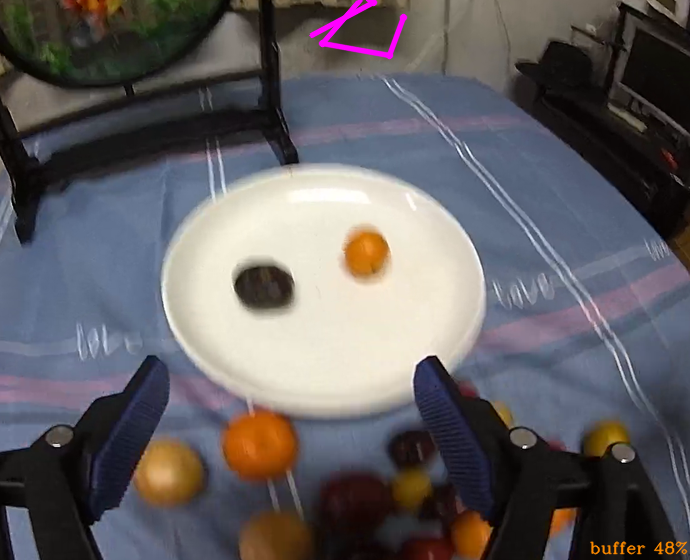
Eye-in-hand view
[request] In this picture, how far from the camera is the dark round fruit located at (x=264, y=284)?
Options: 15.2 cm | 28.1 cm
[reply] 28.1 cm
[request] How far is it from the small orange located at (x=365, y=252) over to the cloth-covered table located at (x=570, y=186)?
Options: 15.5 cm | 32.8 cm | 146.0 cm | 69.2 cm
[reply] 32.8 cm
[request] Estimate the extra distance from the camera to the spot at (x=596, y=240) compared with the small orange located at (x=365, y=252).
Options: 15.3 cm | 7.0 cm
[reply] 7.0 cm
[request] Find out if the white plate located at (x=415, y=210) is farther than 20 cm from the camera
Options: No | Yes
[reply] Yes
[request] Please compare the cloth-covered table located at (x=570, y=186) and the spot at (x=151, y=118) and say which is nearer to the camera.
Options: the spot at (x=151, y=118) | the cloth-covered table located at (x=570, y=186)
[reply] the cloth-covered table located at (x=570, y=186)
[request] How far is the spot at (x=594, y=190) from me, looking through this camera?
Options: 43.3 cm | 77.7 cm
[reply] 43.3 cm
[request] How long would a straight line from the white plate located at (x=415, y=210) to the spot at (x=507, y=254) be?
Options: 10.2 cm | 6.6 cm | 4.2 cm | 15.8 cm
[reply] 10.2 cm
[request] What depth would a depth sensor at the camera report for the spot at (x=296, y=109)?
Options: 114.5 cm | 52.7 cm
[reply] 52.7 cm
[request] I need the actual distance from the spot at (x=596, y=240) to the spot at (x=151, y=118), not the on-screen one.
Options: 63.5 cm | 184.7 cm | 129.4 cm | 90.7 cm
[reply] 63.5 cm
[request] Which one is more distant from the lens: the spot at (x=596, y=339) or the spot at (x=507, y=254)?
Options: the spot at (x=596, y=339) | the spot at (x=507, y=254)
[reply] the spot at (x=507, y=254)
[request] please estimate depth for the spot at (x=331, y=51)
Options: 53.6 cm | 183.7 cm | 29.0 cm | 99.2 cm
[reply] 99.2 cm
